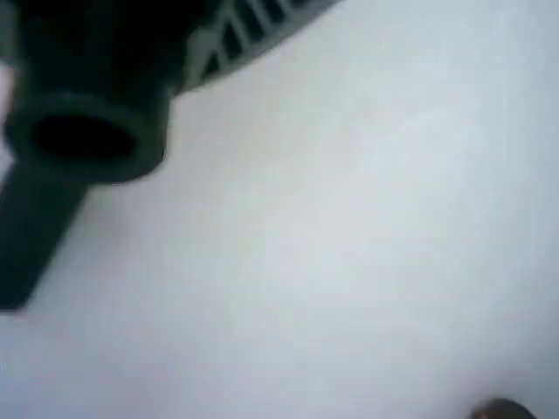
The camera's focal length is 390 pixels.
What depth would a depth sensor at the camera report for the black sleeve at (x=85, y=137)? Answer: ~7.2 centimeters
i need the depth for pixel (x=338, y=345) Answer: ~19.8 centimeters
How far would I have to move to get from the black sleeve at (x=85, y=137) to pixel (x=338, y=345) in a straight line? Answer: ~16.2 centimeters
